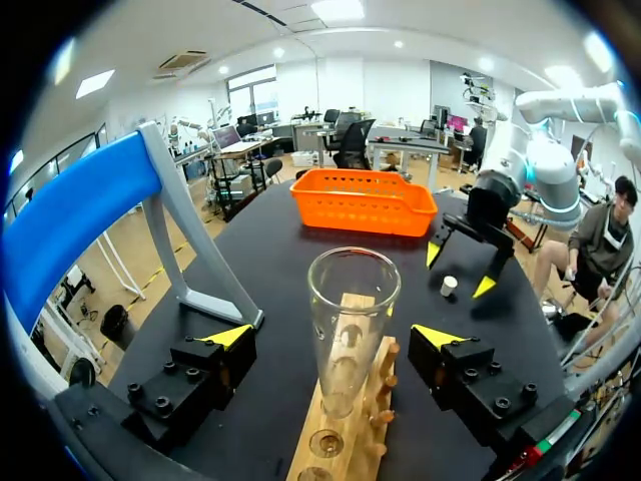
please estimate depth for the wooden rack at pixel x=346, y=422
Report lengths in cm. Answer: ~10.5 cm.
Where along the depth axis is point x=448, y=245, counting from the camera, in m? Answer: ~0.390 m.
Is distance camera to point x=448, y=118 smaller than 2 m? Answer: No.
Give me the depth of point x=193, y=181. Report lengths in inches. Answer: ~141.6 in.
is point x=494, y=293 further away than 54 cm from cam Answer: No.
